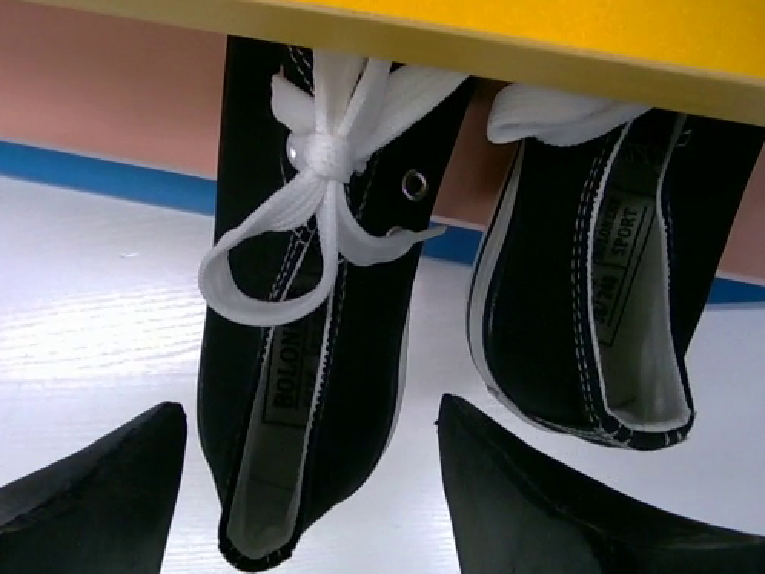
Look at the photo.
- the white shoelace at (364, 103) forward distance from tips along the approach axis: 3.1 centimeters.
- the sneaker at (331, 172) offset from the jaw tips along pointing direction: 2.2 centimeters.
- the white shoelace at (364, 103) left/right of gripper: Right.
- the yellow board at (695, 37) camera range: 7.3 centimeters.
- hand lateral shift for the yellow board at (695, 37): Right by 5.0 centimeters.
- the sneaker at (331, 172) lateral offset from jaws: Right by 0.5 centimeters.
